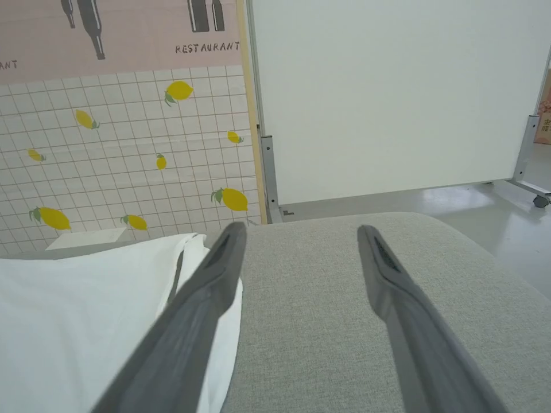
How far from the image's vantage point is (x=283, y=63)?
94.2 centimetres

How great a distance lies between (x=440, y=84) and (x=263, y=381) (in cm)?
117.4

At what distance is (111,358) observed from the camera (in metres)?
0.246

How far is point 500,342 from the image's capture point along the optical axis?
243mm

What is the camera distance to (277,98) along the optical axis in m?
0.989

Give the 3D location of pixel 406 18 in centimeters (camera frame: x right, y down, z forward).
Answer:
(44.1, -63.4, 90.8)

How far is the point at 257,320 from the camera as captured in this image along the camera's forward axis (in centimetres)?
27.4

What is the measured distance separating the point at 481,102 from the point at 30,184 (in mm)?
1628

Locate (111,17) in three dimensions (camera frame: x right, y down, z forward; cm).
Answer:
(-42.1, -48.7, 72.4)

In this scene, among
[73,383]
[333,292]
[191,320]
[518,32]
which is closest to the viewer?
[191,320]

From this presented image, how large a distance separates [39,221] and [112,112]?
46.8cm

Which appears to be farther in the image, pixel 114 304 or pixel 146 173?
pixel 146 173

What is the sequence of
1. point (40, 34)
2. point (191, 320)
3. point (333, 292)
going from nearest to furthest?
point (191, 320) → point (333, 292) → point (40, 34)

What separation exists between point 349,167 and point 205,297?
3.662 feet

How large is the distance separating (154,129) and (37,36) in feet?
1.174

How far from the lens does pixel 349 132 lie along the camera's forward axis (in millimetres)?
1067

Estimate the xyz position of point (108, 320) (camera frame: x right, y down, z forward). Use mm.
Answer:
(-165, 114, 284)

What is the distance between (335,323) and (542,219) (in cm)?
129.7

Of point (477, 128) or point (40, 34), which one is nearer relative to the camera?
point (40, 34)

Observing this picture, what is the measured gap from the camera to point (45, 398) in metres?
0.218

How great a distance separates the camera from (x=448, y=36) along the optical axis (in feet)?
3.089

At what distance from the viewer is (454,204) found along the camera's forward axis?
1.225 meters

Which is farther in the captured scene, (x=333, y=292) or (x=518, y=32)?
(x=518, y=32)
